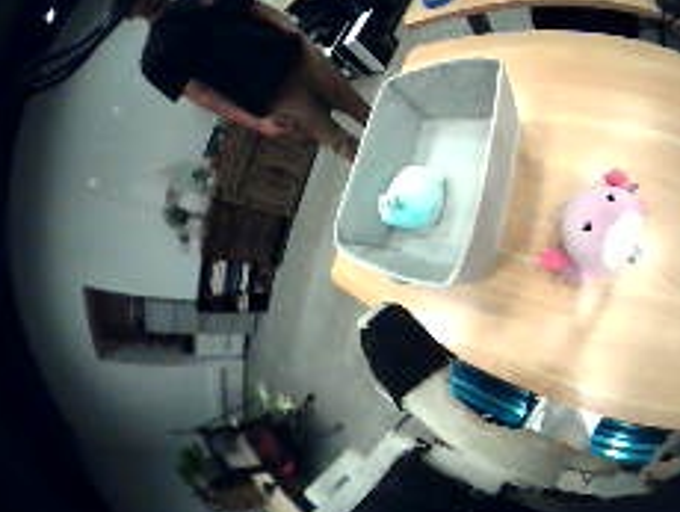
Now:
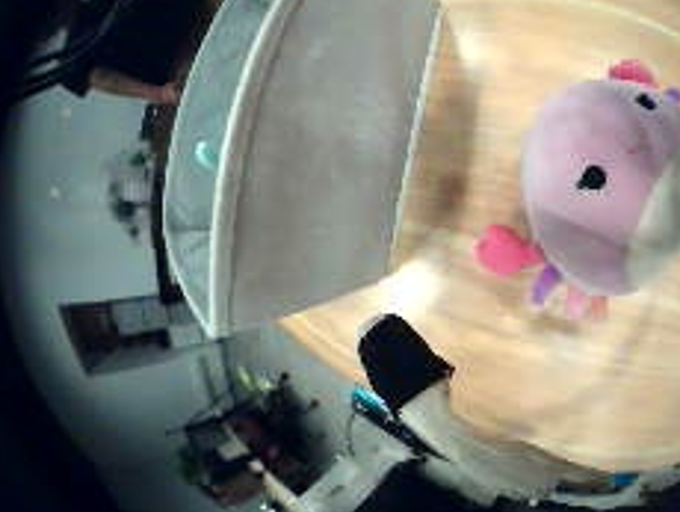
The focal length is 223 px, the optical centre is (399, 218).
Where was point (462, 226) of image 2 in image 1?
[529, 248]
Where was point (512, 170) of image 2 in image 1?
[556, 222]
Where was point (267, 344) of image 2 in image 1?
[296, 367]
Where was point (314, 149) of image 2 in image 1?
[488, 210]
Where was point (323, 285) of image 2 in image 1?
[476, 271]
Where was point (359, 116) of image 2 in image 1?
[496, 196]
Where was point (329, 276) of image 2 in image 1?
[479, 267]
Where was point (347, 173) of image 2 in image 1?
[491, 220]
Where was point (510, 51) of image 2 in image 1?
[556, 157]
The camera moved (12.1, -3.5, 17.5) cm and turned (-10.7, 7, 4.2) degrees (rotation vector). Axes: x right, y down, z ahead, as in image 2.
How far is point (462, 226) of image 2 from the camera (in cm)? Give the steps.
In image 1: (529, 248)
Lens distortion: too large to triangulate
Estimated depth: about 18.5 cm
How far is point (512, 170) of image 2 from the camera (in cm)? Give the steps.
In image 1: (556, 222)
Lens distortion: too large to triangulate
Estimated depth: about 16.5 cm
